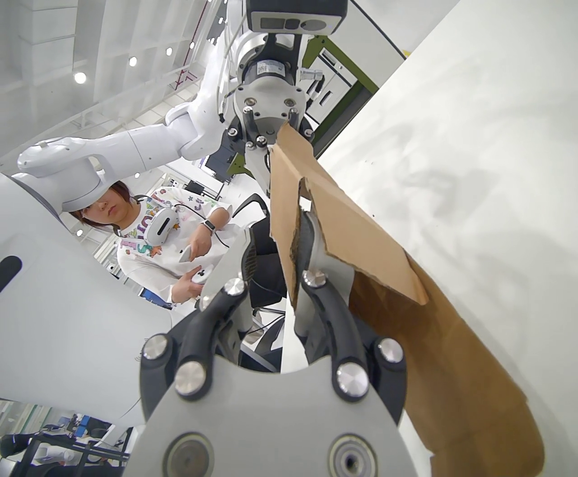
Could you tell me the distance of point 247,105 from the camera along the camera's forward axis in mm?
207

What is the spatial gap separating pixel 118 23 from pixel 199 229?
16.623 feet

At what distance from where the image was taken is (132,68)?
411.7 centimetres

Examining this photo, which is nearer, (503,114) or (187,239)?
(503,114)

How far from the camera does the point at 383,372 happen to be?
0.201ft

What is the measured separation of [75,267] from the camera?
313mm

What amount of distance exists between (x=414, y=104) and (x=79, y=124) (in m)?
5.49

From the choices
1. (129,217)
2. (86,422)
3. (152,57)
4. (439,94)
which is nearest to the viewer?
(439,94)

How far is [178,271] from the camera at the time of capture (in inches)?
32.12

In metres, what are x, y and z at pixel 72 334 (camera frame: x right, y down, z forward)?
(-0.313, 0.158, 0.286)

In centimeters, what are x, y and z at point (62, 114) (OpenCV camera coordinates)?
(-386.9, -192.6, 336.2)

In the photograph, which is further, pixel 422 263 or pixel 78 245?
pixel 78 245

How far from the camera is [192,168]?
480.3cm

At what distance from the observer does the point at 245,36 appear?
225 mm

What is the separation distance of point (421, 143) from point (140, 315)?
550 mm

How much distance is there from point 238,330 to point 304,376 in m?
0.03

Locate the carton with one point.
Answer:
(361, 235)

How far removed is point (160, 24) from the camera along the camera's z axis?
406.5 cm
